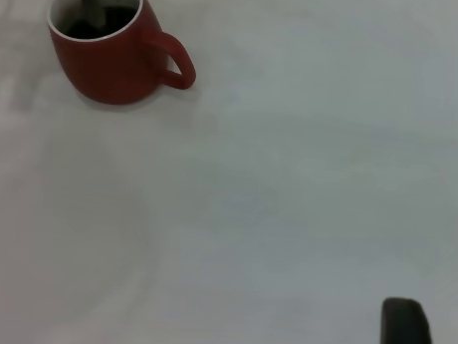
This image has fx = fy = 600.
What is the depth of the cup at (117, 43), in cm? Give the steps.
Physical span ~ 9.5 cm
Endpoints: (69, 80), (154, 16)
Apparent span = sqrt((154 - 69)**2 + (80 - 16)**2) = 106 px
Distance from the camera = focal length * physical span / apparent span = 600 * 9.5 / 106 = 53.8 cm
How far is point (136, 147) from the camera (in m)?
0.54
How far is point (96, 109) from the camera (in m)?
0.56
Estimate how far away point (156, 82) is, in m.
0.56
